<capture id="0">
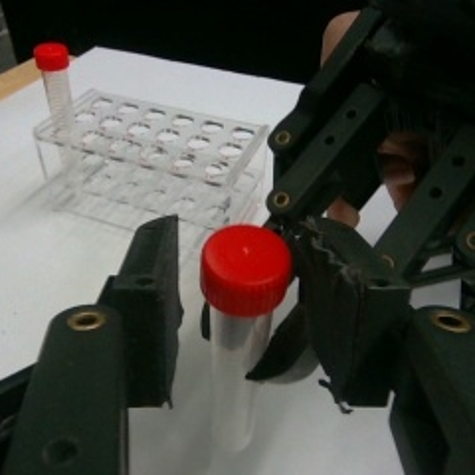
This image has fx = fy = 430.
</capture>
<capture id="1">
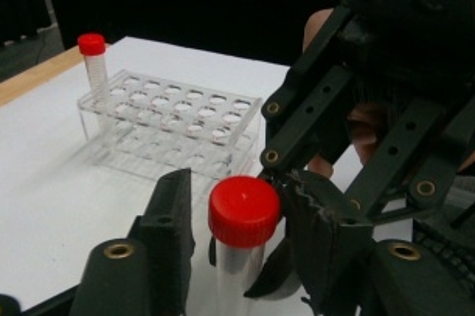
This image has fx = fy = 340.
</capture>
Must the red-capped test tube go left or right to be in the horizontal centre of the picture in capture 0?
right
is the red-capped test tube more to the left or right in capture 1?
left
